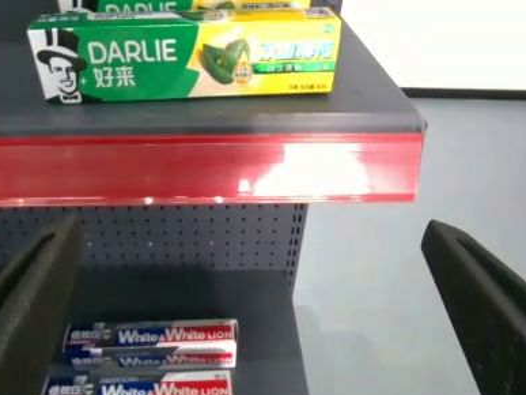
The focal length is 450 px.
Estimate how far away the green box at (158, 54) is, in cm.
27.4
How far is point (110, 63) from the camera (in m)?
0.27
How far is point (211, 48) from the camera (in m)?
0.27
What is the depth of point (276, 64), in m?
0.28
